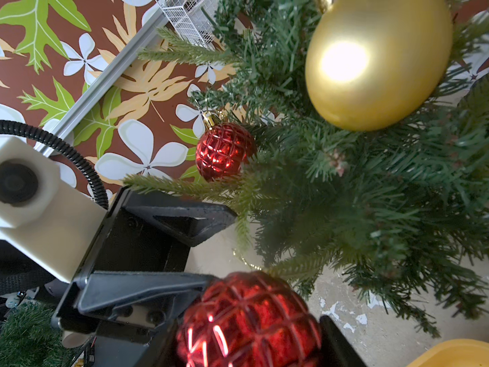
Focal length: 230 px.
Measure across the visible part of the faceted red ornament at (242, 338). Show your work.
Actual size: about 4.7 cm
Endpoints: (176, 338), (321, 338)
Size in the image = 321 - 176 = 145 px
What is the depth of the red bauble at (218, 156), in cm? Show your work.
Actual size: about 5.0 cm
Endpoints: (203, 177), (241, 126)
Size in the image = sqrt((241 - 203)^2 + (177 - 126)^2) = 64 px
Depth = focal length * actual size / size in the image = 230 * 5.0 / 64 = 18.0 cm
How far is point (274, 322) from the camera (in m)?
0.070
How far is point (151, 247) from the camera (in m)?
0.177
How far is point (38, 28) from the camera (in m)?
0.485
